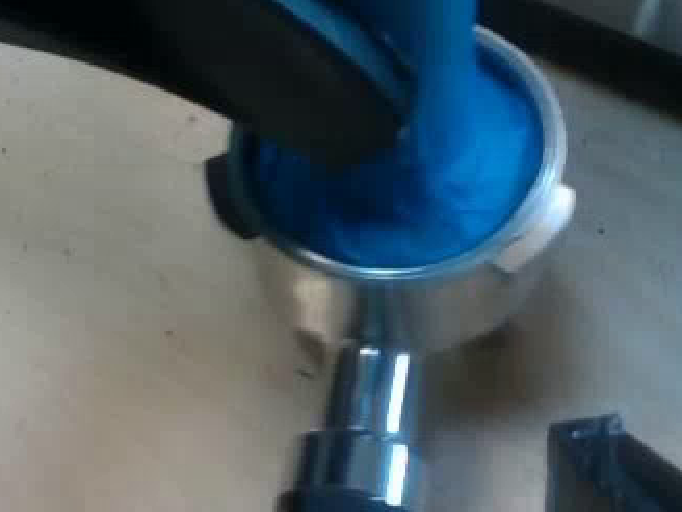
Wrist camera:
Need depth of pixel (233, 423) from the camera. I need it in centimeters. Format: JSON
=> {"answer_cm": 26.7}
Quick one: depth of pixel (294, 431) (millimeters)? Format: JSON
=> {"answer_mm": 265}
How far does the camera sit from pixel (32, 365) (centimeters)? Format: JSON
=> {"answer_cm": 27.9}
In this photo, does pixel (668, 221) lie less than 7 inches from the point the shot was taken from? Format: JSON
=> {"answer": false}
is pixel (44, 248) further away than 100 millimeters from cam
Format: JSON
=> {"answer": true}
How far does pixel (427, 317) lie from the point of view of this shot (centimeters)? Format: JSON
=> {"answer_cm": 22.6}
